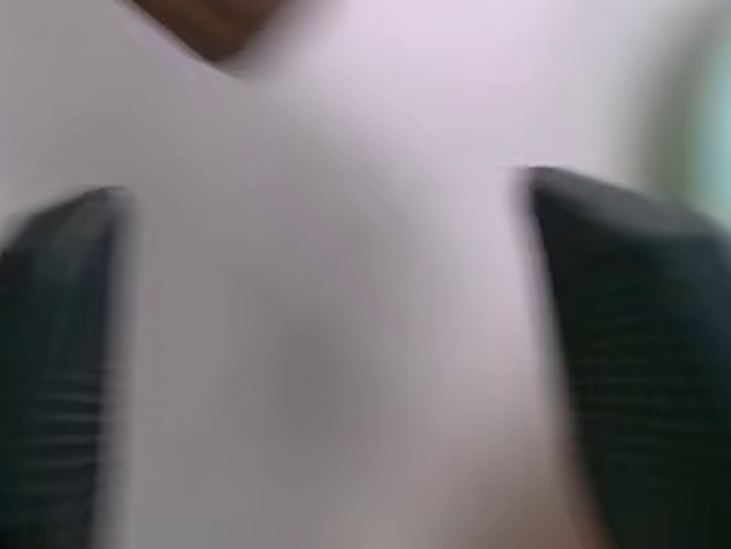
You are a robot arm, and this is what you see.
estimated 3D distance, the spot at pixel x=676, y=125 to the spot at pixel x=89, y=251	20.1 cm.
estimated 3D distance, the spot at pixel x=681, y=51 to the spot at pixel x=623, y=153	4.7 cm.
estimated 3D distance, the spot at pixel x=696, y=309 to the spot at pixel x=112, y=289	5.0 cm.
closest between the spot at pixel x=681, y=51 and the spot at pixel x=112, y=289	The spot at pixel x=112, y=289.
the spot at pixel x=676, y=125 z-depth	25.5 cm.
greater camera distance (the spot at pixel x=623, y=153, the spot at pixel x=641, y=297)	The spot at pixel x=623, y=153.
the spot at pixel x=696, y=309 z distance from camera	7.5 cm.
